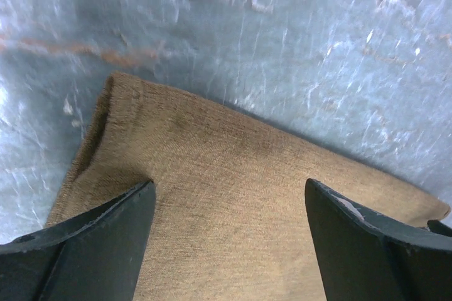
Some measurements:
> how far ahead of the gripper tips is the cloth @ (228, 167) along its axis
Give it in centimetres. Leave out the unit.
2
